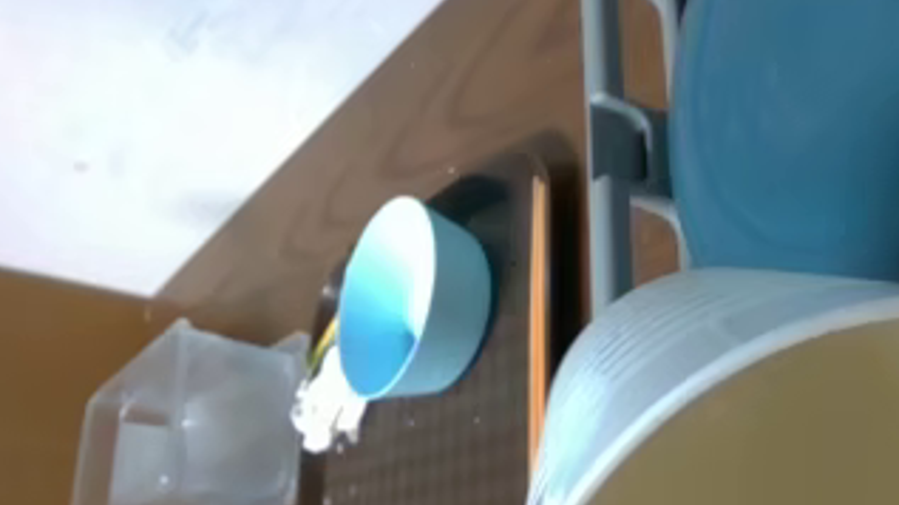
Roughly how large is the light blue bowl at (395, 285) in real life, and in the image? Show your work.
True span ≈ 10.7 cm
Edges: (402, 395), (428, 212)
Span in the image = √((428 − 402)² + (395 − 212)²) = 185 px
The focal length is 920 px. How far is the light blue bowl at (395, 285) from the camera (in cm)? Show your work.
Depth = focal length × true span ÷ span in the image = 920 × 10.7 ÷ 185 = 53.2 cm
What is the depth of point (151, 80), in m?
0.795
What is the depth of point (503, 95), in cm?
56.8
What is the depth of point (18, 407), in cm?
116.7
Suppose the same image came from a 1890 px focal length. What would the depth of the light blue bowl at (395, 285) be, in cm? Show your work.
Depth = focal length × true span ÷ span in the image = 1890 × 10.7 ÷ 185 = 109.3 cm
